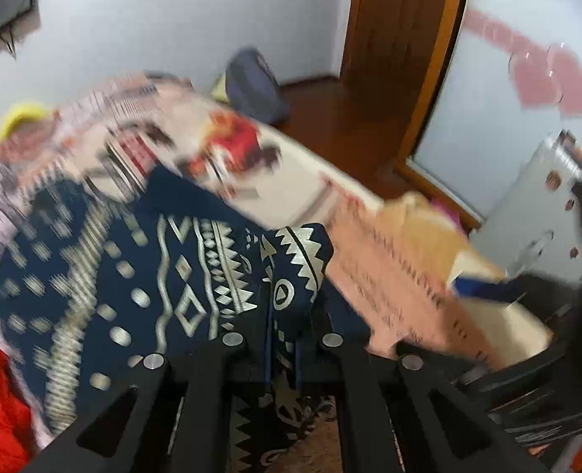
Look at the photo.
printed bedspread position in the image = (266,164)
